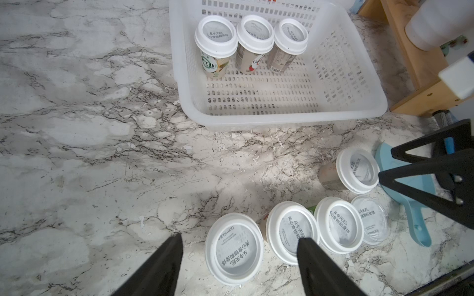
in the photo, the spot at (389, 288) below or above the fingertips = Below
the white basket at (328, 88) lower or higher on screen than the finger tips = Higher
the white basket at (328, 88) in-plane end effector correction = Right: 0.192 meters and up: 0.039 meters
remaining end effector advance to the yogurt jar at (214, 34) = 0.267 meters
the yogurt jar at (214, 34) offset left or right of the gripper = Left: 0.040 meters
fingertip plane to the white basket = 0.312 meters
